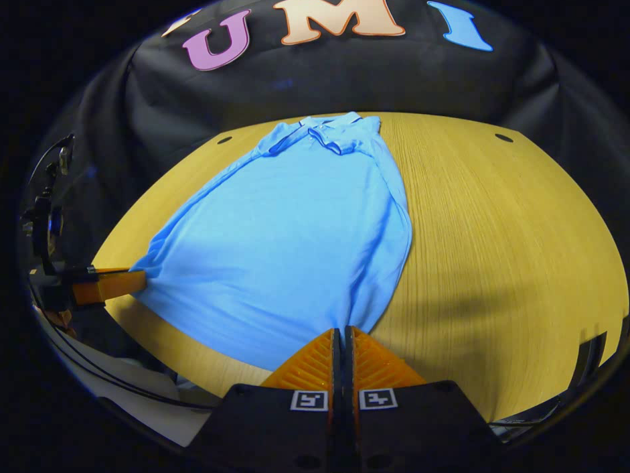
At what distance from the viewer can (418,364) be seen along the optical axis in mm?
111

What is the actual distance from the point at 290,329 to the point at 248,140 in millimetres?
559

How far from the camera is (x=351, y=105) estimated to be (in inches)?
21.94

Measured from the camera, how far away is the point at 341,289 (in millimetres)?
168

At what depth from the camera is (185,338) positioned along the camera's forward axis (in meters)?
0.161

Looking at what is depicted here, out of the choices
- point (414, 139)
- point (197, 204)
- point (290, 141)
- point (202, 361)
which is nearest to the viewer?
point (202, 361)

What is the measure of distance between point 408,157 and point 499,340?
312 millimetres

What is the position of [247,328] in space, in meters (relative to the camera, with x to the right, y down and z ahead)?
(-0.060, 0.087, 0.160)

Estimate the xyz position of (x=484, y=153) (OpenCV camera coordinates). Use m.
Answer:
(0.321, -0.191, 0.289)

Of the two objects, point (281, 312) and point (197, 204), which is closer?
point (281, 312)

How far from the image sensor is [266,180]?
0.321 metres

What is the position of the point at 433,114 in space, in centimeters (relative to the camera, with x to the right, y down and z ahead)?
(36.0, -44.9, 50.2)

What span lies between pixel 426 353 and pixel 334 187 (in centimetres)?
23.6

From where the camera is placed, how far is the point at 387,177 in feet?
0.857

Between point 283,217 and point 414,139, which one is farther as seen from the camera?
point 414,139

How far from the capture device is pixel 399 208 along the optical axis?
0.216 metres

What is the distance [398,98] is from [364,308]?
67.9cm

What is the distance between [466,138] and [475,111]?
0.288m

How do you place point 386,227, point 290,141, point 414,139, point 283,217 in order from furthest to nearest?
1. point 290,141
2. point 414,139
3. point 283,217
4. point 386,227

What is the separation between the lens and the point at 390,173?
265 mm

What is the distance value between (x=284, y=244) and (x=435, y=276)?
149 millimetres

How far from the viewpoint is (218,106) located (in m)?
0.595
